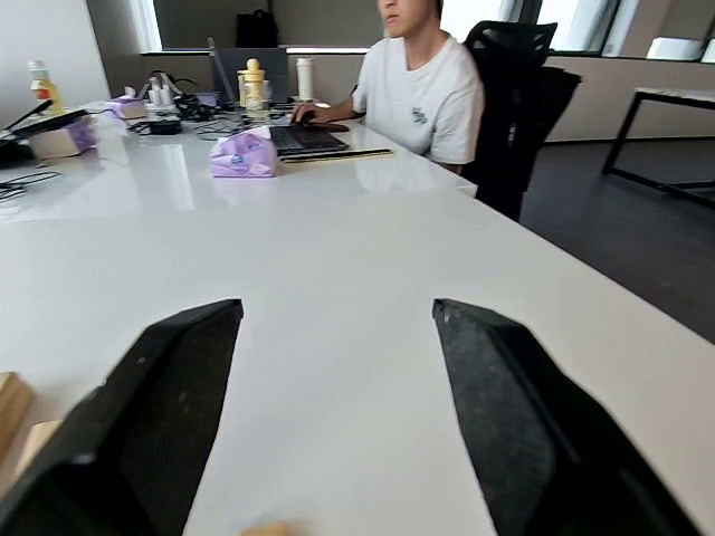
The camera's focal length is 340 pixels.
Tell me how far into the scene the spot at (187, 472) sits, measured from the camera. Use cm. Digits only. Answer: 7
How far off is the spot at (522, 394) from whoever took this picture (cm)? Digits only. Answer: 6
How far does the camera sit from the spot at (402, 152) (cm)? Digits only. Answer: 88
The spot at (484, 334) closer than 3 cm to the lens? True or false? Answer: false
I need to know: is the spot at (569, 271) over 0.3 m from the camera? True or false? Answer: true
